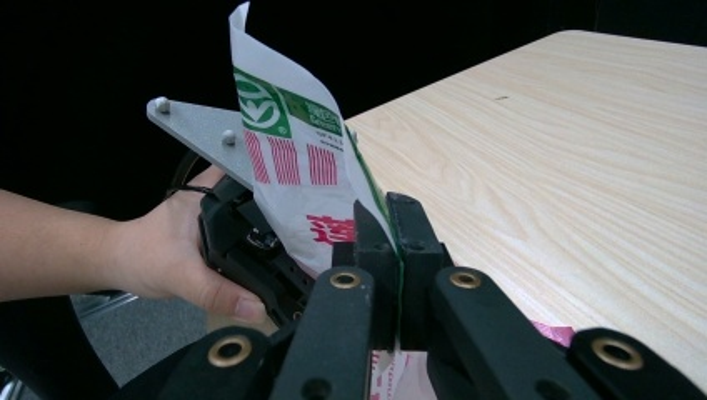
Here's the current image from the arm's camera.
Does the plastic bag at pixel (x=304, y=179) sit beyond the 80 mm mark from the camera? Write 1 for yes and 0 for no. 1
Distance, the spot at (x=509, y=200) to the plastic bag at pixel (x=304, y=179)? roughly 22.6 cm
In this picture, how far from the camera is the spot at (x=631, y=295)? roughly 21.2 cm
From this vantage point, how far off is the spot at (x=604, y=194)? roughly 27.9 cm
